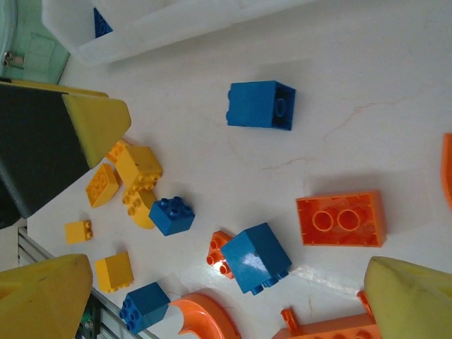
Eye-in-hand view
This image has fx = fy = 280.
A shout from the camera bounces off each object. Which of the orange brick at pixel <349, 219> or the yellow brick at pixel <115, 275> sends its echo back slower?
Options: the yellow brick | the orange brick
the yellow brick
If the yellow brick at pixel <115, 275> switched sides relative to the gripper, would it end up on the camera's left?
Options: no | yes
no
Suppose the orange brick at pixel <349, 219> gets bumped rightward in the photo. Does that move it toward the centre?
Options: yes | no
no
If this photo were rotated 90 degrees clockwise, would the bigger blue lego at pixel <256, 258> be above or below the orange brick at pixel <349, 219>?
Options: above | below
above
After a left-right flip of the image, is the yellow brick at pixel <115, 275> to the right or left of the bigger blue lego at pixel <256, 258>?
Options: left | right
right
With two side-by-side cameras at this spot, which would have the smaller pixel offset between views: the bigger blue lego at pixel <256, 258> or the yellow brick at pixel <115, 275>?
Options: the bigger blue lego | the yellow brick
the yellow brick
